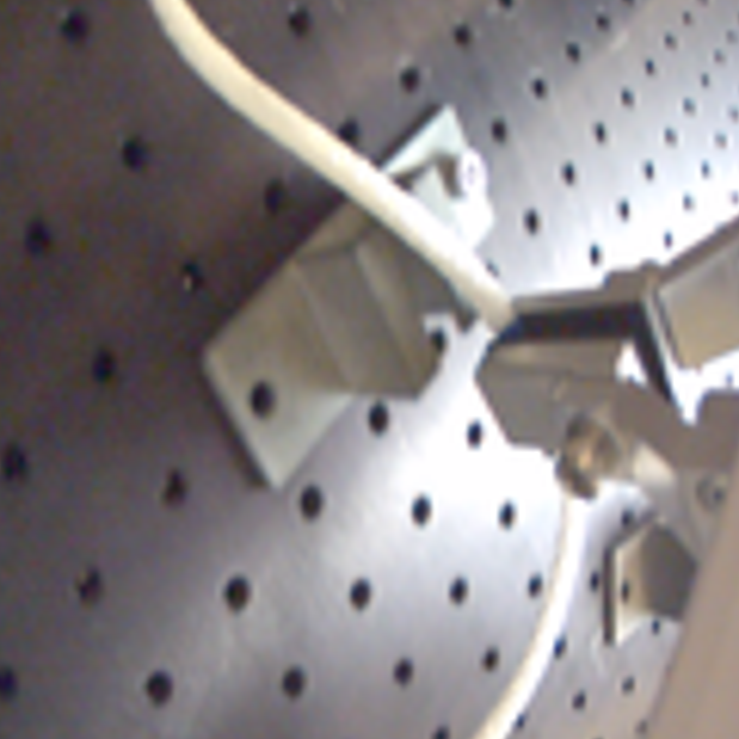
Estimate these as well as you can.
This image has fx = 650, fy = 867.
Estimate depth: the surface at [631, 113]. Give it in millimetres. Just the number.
231
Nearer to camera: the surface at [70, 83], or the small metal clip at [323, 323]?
surface at [70, 83]
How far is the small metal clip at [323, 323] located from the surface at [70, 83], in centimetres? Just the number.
6.9
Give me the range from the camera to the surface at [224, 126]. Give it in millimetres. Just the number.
139
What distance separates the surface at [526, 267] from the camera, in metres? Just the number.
0.196
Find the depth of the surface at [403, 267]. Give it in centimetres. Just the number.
15.3
